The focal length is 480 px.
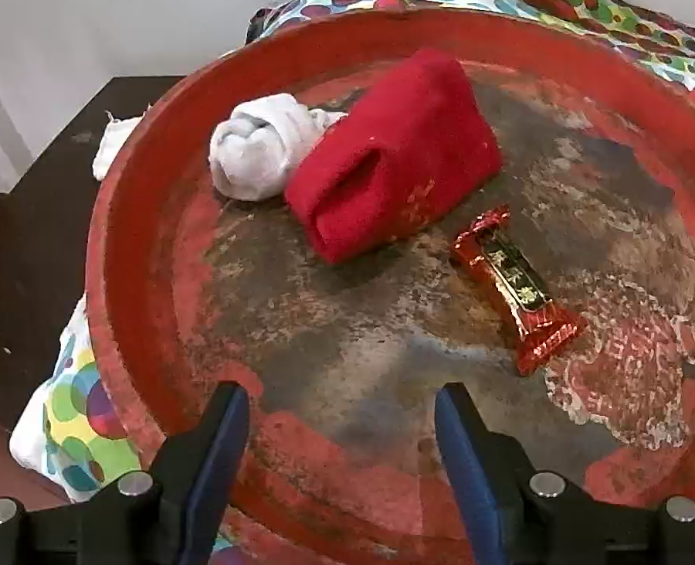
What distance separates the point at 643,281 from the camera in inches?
7.41

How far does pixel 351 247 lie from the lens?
0.18m

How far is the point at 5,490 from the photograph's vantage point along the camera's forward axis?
0.71 meters

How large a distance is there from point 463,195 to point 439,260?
0.04 m

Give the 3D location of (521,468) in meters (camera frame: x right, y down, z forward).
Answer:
(0.033, 0.036, 0.081)

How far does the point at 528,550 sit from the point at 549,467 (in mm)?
94

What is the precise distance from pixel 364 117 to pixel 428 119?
0.03 m

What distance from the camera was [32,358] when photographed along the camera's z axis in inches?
13.47

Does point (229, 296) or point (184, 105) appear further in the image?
point (184, 105)

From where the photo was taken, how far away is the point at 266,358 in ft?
0.58

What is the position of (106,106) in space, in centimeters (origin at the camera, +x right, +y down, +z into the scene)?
(-32.9, -23.8, 55.5)

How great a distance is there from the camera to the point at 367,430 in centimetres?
15.9

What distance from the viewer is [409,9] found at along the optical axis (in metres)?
0.28

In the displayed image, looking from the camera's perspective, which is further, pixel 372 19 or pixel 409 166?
pixel 372 19

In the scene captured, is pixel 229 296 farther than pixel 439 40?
No

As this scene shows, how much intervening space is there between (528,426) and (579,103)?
0.22m

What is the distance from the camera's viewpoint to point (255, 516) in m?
0.12

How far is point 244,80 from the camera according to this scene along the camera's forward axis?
0.26m

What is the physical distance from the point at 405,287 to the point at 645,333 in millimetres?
107

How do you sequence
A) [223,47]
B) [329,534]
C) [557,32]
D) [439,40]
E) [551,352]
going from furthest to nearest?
1. [223,47]
2. [439,40]
3. [557,32]
4. [551,352]
5. [329,534]

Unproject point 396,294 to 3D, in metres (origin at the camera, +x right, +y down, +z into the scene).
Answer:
(0.020, 0.005, 0.191)

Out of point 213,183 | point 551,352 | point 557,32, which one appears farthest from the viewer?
point 557,32

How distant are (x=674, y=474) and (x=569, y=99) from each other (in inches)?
9.25
